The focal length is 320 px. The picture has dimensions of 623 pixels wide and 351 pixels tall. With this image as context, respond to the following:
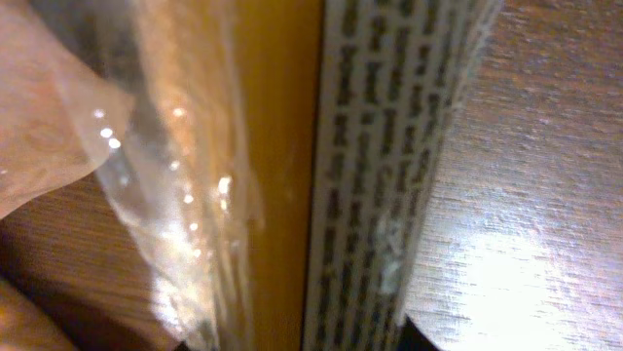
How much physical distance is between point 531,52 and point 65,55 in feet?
0.40

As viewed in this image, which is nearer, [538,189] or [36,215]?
[538,189]

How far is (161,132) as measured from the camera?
3.65 inches

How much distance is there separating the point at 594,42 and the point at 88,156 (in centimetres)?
14.2

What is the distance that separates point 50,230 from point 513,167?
6.37 inches

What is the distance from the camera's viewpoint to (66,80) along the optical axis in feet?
0.29

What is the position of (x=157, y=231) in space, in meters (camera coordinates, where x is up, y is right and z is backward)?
(-0.020, -0.056, -0.112)

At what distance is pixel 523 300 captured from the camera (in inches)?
4.18

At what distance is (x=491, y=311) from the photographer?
0.361 feet

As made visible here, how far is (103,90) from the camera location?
0.09 metres

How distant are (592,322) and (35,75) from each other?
0.19 metres

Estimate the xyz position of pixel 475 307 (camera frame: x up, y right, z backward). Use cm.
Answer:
(-4.6, 5.7, -11.0)

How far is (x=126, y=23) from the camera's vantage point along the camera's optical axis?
0.08 m

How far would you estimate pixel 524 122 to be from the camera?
3.20 inches

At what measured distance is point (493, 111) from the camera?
8.1cm

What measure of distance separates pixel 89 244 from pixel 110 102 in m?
0.06

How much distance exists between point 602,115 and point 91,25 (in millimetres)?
132

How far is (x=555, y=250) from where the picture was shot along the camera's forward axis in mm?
96

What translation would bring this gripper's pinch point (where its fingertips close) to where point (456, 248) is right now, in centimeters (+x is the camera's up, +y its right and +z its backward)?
(1.1, 4.6, -0.5)

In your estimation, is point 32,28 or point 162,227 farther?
point 162,227

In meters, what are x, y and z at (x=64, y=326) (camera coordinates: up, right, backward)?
(-0.069, -0.115, -0.145)

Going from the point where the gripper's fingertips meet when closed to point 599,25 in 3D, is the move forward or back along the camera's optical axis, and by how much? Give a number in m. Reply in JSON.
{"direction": "back", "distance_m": 0.025}

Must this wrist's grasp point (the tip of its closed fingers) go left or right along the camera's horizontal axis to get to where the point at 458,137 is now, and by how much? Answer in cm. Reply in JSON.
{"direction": "right", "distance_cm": 4.0}

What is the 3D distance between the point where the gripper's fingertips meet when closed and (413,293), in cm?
4.1

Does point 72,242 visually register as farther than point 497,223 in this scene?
Yes
